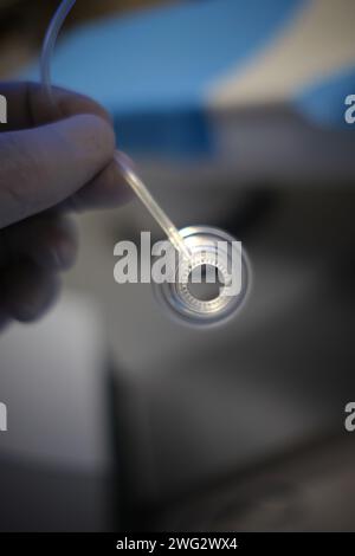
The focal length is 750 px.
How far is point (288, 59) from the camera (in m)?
0.194
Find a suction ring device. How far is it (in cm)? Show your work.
Location: (207, 278)
Endpoints: (189, 323), (225, 232)
Apparent size = sqrt((225 - 189)^2 + (323 - 232)^2) = 98 px
Real size: about 2.3 cm
Depth = focal length * real size / apparent size = 750 * 2.3 / 98 = 17.6 cm
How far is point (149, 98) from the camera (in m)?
0.197
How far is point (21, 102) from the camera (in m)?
0.177
